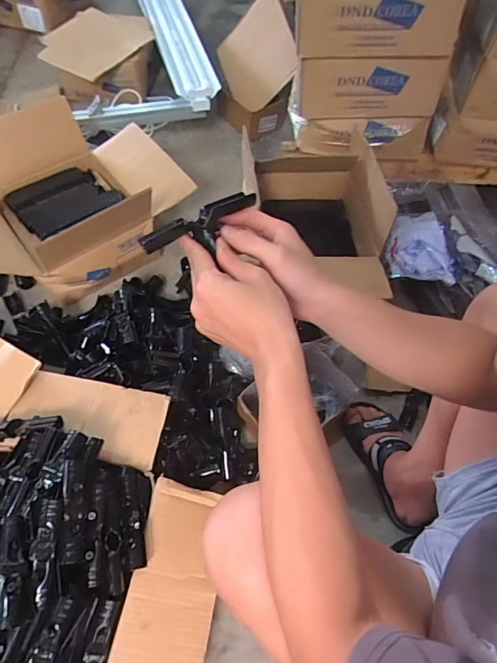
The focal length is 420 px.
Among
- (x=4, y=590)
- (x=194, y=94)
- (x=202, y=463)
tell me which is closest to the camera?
(x=4, y=590)

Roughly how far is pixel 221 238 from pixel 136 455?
0.435 m

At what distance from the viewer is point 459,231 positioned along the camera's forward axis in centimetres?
99.6

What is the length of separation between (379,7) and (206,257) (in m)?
0.729

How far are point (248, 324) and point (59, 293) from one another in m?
0.729

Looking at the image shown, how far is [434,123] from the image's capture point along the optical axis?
1.026 m

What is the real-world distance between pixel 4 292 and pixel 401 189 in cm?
100.7

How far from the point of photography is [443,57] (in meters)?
0.872

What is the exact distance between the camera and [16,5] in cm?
147.5

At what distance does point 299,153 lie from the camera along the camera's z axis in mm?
1098

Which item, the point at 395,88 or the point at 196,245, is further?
the point at 395,88

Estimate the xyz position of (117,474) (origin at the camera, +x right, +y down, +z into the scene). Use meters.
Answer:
(-0.200, 0.218, 0.635)

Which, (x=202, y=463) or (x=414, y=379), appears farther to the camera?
(x=202, y=463)

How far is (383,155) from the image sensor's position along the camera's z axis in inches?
41.99

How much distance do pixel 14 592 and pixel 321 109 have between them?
1.054 meters

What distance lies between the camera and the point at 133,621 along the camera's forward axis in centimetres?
57.6

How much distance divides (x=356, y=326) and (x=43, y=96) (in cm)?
141.6

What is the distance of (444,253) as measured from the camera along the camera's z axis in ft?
3.244

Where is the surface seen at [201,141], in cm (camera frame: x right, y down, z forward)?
(-15.5, -62.4, 136.6)

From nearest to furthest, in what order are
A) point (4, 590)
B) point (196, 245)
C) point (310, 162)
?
point (196, 245)
point (4, 590)
point (310, 162)

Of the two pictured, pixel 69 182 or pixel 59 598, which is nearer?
pixel 59 598

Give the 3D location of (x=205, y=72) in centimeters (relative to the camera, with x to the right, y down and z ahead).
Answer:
(-11.8, -70.9, 114.0)

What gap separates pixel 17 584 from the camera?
1.694 feet
